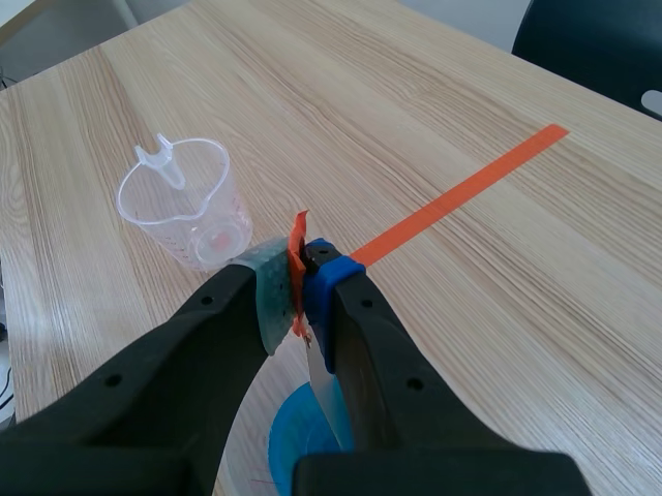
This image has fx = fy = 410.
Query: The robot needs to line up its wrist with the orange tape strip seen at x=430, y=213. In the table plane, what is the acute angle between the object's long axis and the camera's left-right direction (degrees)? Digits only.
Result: 32
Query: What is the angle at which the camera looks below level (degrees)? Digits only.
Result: 53
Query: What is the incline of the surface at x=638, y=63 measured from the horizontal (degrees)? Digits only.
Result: 67
